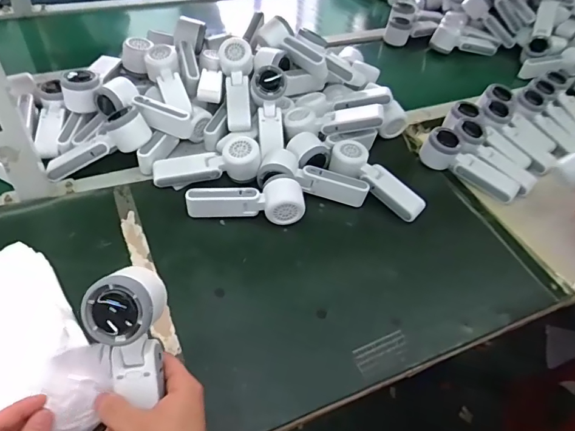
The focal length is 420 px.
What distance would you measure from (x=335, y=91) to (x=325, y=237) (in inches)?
12.38

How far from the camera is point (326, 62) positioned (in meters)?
0.751

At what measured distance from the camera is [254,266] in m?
0.569

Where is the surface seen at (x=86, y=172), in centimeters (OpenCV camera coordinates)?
(-32.3, -7.0, 66.1)

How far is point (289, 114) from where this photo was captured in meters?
0.717

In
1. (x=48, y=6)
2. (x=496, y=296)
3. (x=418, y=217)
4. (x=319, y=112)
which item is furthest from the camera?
(x=48, y=6)

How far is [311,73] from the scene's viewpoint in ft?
2.499

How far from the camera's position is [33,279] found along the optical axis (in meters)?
0.475

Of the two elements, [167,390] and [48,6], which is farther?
[48,6]

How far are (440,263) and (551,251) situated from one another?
260 mm

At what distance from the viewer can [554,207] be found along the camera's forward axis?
0.683 meters

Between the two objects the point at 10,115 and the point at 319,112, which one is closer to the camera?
the point at 10,115

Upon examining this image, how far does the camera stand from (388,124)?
2.458 ft

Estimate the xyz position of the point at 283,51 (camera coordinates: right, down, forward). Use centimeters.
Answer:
(-0.8, -28.9, 74.3)

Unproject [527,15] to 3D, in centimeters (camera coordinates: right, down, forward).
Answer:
(57.7, -48.2, 105.1)

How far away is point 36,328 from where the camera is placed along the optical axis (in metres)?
0.431

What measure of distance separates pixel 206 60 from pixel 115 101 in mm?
204

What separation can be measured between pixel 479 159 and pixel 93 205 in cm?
62.4

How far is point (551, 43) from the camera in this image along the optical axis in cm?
101.1

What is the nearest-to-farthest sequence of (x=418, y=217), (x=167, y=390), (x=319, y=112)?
(x=167, y=390) < (x=418, y=217) < (x=319, y=112)

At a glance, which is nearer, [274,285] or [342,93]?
[274,285]

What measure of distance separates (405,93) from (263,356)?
87.5 cm

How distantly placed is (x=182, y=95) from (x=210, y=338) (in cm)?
41.1
